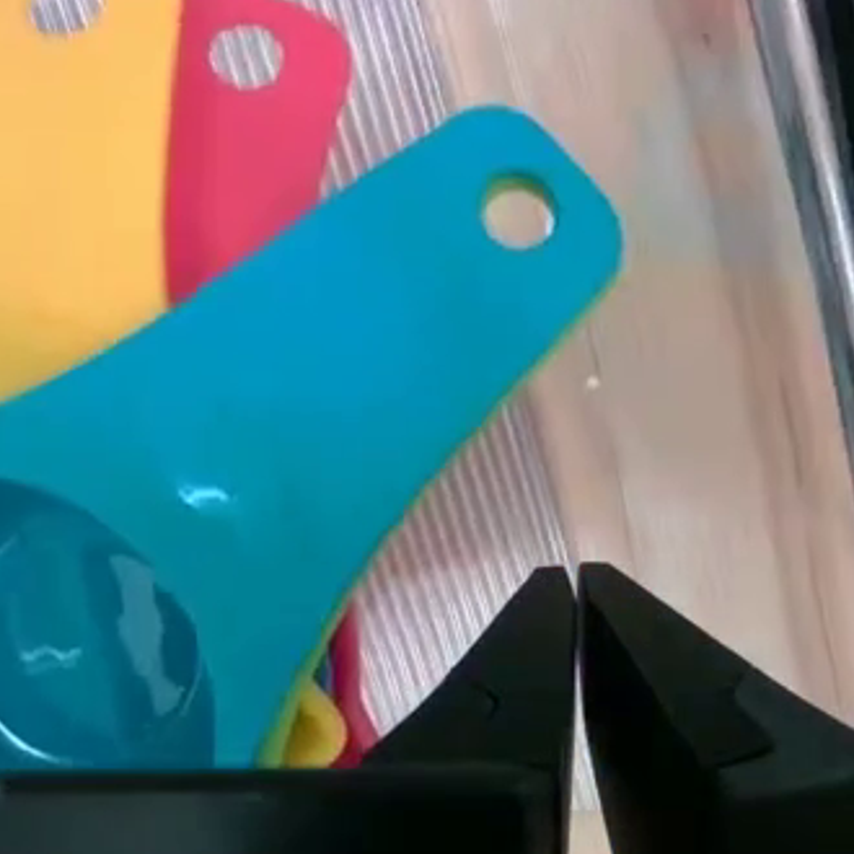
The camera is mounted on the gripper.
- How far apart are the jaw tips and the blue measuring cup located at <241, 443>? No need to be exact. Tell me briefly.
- About 5 cm straight-line.
